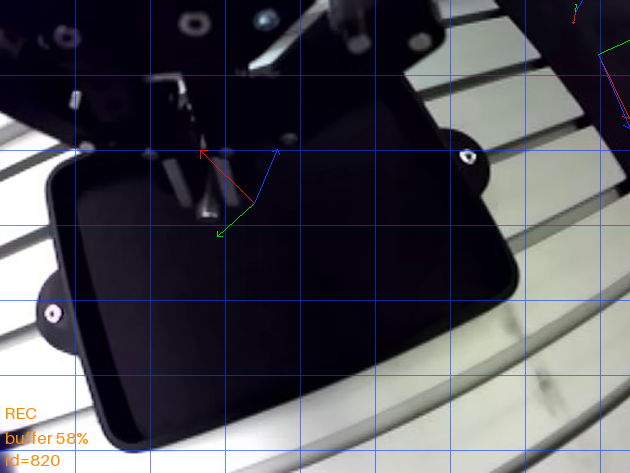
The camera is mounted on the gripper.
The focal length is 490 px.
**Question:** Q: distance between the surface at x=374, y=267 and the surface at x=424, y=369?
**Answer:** roughly 53 millimeters

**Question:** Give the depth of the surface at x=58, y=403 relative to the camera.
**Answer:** roughly 198 millimeters

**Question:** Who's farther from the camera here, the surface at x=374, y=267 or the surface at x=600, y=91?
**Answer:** the surface at x=600, y=91

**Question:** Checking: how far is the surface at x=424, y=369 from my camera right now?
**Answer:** roughly 211 millimeters

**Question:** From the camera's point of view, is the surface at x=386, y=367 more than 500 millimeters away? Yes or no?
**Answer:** no

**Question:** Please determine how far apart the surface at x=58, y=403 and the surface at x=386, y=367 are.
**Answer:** roughly 157 millimeters

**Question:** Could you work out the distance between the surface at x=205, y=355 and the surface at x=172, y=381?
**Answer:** roughly 19 millimeters

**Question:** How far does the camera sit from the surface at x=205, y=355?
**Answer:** roughly 198 millimeters

